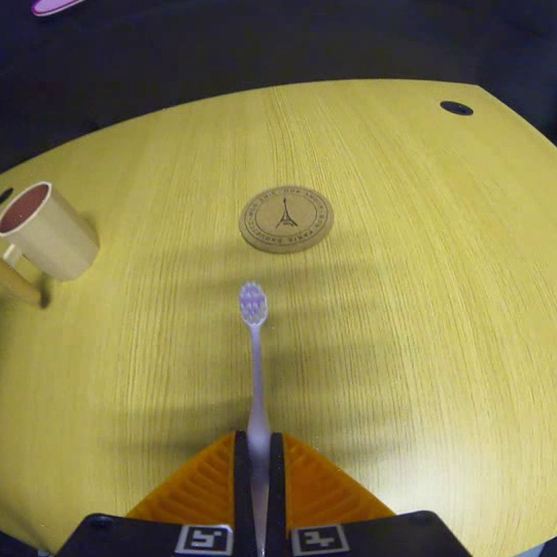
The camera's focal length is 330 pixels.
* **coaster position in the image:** [286, 218]
